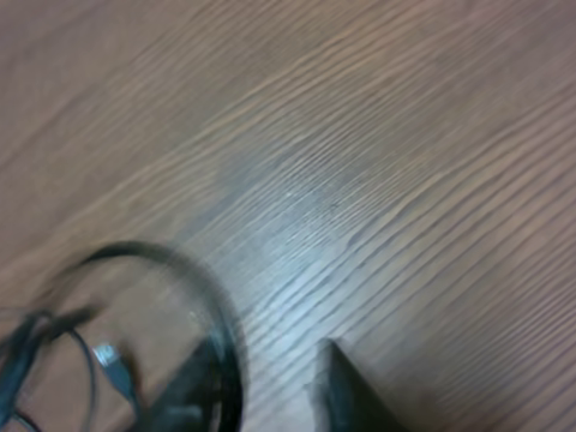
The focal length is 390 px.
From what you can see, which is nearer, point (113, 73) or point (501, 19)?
point (501, 19)

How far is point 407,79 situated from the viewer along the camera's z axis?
1.129 ft

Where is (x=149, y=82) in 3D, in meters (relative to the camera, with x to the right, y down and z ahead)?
(-0.139, -0.134, 0.385)

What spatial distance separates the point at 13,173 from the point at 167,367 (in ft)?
0.831

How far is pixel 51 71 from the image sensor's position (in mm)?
409

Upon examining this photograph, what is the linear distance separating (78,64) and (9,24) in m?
0.120

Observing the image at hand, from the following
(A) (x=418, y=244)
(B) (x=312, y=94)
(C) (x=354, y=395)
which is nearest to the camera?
(C) (x=354, y=395)

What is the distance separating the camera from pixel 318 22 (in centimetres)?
37.4

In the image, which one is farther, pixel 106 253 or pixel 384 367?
pixel 106 253

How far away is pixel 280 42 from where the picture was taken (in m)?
0.374

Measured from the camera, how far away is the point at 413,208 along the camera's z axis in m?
0.314

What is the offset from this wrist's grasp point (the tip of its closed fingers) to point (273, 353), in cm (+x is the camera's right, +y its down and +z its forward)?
(-0.9, 7.2, 20.6)

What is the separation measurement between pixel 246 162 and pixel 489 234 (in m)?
0.206

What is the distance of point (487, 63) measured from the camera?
0.337 meters

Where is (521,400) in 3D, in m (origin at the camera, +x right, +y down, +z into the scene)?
(0.160, 0.127, 0.269)

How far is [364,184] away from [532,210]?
12.8 centimetres

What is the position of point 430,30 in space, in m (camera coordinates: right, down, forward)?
(0.129, -0.168, 0.353)

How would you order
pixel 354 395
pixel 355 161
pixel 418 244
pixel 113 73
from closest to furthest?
1. pixel 354 395
2. pixel 418 244
3. pixel 355 161
4. pixel 113 73

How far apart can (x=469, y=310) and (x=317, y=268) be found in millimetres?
116

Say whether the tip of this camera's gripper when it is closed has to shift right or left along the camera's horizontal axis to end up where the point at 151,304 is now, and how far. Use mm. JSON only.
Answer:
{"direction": "left", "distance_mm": 112}

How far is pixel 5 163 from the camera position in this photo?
38.6cm

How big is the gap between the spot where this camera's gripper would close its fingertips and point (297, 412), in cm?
22.3

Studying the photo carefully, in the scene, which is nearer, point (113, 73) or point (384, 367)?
point (384, 367)

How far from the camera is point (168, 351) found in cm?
31.3

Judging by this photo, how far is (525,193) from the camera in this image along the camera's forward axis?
0.304 meters

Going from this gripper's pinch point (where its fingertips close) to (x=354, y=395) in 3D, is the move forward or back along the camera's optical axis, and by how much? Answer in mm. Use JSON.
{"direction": "back", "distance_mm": 25}

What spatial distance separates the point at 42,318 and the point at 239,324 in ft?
0.590
